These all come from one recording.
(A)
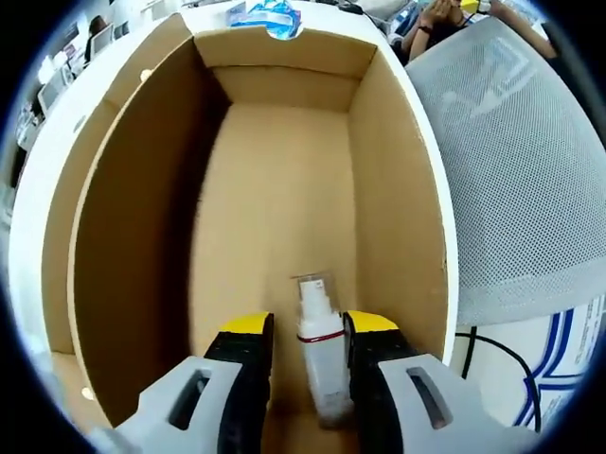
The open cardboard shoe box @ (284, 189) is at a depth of 15.6cm.
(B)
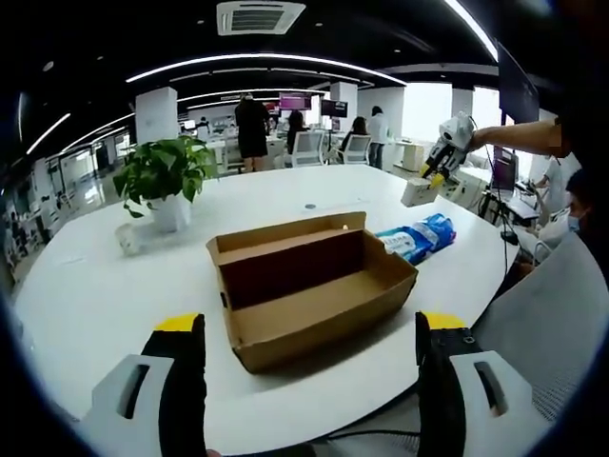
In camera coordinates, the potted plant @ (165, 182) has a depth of 43.2cm.
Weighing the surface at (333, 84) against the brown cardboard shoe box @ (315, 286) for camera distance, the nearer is the brown cardboard shoe box @ (315, 286).
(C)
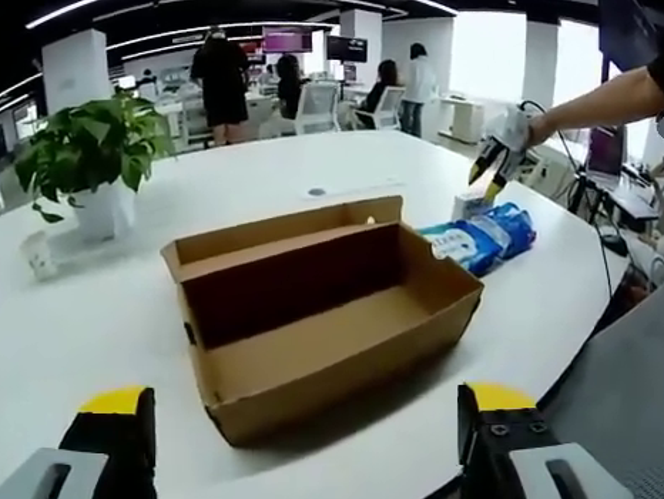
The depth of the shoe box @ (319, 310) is 38.2cm.
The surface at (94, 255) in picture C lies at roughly 46.4cm from the camera.
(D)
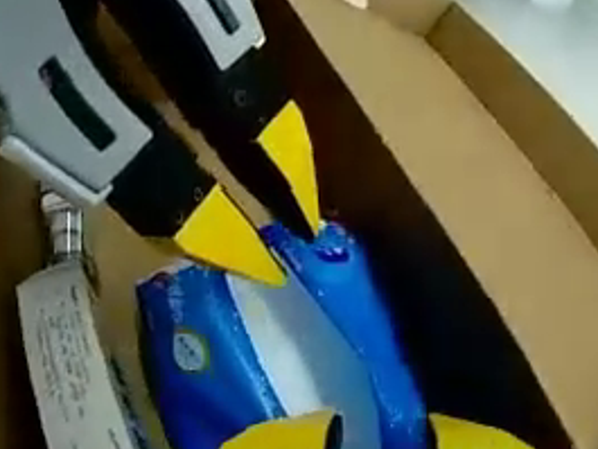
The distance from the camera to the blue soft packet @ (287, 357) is 14.8cm.
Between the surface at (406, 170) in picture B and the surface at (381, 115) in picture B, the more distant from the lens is the surface at (406, 170) in picture B.
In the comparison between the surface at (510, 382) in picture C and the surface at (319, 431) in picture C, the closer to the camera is the surface at (319, 431) in picture C.
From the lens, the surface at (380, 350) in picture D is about 14.6cm away.
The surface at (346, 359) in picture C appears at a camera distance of 22.2cm.
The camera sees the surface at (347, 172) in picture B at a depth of 115.8cm.
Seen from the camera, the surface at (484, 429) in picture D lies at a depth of 9.4cm.
